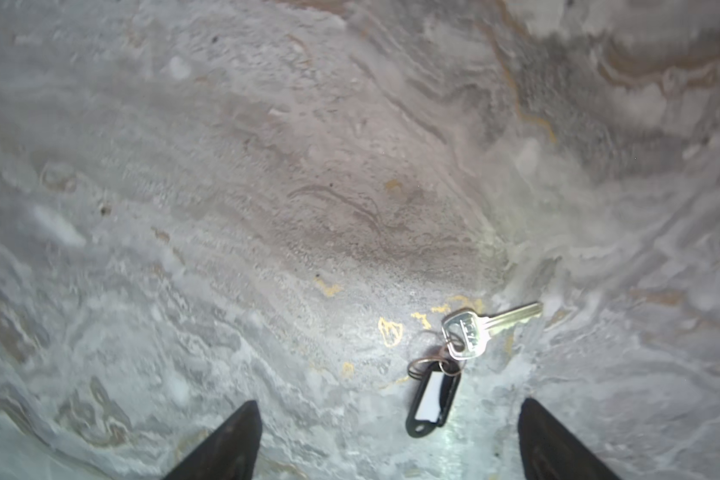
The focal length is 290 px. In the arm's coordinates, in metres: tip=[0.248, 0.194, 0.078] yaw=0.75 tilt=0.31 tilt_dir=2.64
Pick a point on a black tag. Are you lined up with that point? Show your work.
Black tag: pixel (432, 401)
Spot straight below the gripper: (397, 325)
Offset right in the image ≈ 0.021 m
Offset up in the image ≈ -0.041 m
Image right, in the arm's axes = (cos(yaw), sin(yaw)) = (cos(0.75), sin(0.75)) = (0.732, 0.682)
Image up, in the arm's axes = (-sin(yaw), cos(yaw)) = (-0.682, 0.732)
Move = offset right × image right + offset up × image up = 0.021 × (0.732, 0.682) + (-0.041) × (-0.682, 0.732) = (0.043, -0.016) m
Goal = tip + move = (0.248, 0.194) + (0.043, -0.016) = (0.291, 0.178) m
Length of the move = √(0.043² + (-0.016)²) = 0.046 m
Lined up (within 0.02 m)? 0.046 ≥ 0.02, so no
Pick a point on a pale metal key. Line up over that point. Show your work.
Pale metal key: pixel (475, 328)
Spot straight below the gripper: (397, 325)
Offset right in the image ≈ 0.043 m
Offset up in the image ≈ 0.001 m
Image right, in the arm's axes = (cos(yaw), sin(yaw)) = (cos(0.75), sin(0.75)) = (0.732, 0.682)
Image up, in the arm's axes = (-sin(yaw), cos(yaw)) = (-0.682, 0.732)
Move = offset right × image right + offset up × image up = 0.043 × (0.732, 0.682) + 0.001 × (-0.682, 0.732) = (0.031, 0.030) m
Goal = tip + move = (0.248, 0.194) + (0.031, 0.030) = (0.279, 0.224) m
Length of the move = √(0.031² + 0.030²) = 0.043 m
Already lined up (within 0.02 m)? 0.043 ≥ 0.02, so no
